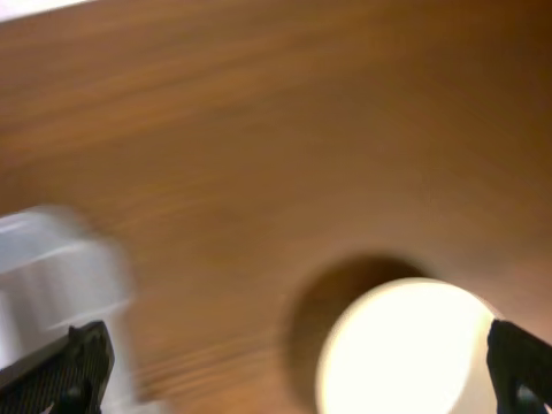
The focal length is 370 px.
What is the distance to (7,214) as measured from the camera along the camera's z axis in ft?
1.24

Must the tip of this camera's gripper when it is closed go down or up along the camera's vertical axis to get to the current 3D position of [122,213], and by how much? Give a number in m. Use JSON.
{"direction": "up", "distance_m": 0.028}

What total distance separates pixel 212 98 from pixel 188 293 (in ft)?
0.68

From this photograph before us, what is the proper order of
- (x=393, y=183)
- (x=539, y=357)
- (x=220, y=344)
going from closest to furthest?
(x=539, y=357), (x=220, y=344), (x=393, y=183)

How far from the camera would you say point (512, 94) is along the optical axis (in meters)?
0.43

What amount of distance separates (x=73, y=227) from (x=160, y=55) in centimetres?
20.1

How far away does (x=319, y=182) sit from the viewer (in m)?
0.41

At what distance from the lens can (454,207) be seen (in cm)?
41.6

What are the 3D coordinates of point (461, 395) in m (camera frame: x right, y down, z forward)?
(0.203, 0.206, 0.398)

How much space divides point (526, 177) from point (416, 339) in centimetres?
23.1

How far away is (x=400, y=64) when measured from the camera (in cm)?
42.6

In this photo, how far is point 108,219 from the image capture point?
385mm

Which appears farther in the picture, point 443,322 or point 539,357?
point 443,322

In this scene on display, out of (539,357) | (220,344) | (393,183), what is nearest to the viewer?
(539,357)

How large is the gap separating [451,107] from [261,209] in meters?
0.25

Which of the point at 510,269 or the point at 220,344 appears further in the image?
the point at 510,269

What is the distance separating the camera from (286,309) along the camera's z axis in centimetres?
39.2

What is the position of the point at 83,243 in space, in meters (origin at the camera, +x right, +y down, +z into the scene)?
(-0.192, 0.036, 0.379)

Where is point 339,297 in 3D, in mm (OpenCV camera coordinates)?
(69, 97, 397)

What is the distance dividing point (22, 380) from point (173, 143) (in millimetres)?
350

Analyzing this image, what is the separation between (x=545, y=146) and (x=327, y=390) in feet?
1.25

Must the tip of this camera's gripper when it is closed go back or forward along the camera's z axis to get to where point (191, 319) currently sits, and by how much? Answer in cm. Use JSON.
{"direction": "forward", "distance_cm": 28.8}

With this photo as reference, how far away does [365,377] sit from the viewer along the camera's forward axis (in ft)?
1.28

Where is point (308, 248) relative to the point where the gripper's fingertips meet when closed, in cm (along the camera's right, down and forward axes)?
(3.2, 1.0, 30.4)

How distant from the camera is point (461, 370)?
1.313 ft

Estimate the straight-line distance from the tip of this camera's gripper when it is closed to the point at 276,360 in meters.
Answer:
0.32

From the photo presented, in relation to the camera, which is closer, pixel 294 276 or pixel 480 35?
pixel 294 276
